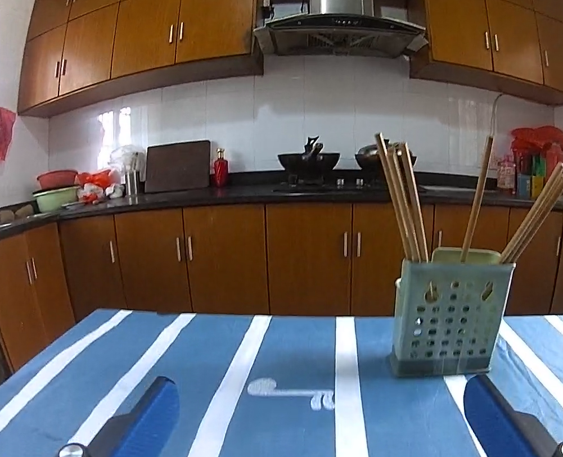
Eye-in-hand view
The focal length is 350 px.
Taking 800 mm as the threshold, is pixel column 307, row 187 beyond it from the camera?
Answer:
Yes.
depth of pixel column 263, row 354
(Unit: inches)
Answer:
17.0 in.
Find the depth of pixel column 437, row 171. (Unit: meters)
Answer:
1.979 m.
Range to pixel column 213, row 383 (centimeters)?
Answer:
36.7 cm.
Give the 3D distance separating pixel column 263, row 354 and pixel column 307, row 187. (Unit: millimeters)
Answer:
1276 mm.
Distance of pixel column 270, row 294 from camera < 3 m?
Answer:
Yes.
